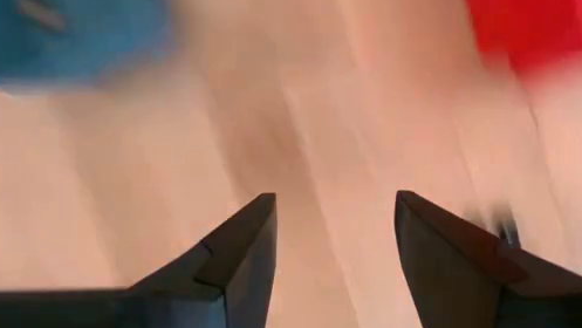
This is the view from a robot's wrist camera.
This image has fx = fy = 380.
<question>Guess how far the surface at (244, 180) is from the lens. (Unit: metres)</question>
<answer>It's roughly 0.246 metres from the lens.</answer>
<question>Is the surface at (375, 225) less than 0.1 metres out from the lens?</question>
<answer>No</answer>
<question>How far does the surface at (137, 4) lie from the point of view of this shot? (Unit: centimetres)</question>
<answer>It's 23.5 centimetres away.</answer>
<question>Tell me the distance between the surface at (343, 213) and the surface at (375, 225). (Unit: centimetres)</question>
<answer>They're about 2.2 centimetres apart.</answer>
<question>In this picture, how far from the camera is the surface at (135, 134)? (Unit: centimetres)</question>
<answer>Approximately 24.5 centimetres.</answer>
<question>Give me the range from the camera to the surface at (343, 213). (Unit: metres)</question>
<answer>The camera is 0.249 metres from the surface at (343, 213).</answer>
